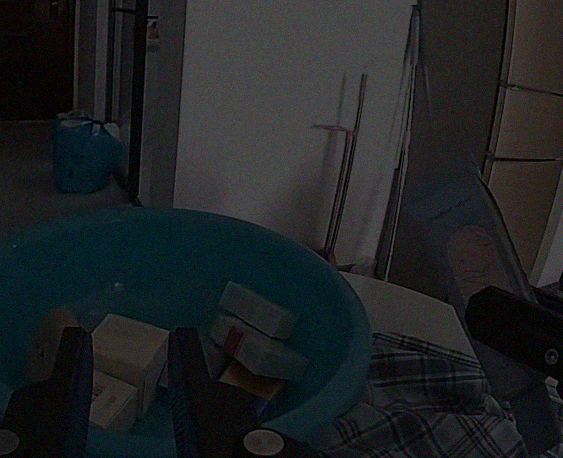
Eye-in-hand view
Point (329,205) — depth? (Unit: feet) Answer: 6.8
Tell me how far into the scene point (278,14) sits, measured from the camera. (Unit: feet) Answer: 5.4
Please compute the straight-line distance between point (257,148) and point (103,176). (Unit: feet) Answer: 4.3
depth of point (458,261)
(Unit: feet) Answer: 0.6
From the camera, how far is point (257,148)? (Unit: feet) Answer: 6.0
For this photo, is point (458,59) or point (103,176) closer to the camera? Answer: point (458,59)
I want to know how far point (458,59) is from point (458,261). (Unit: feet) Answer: 5.9
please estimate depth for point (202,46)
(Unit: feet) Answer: 5.1
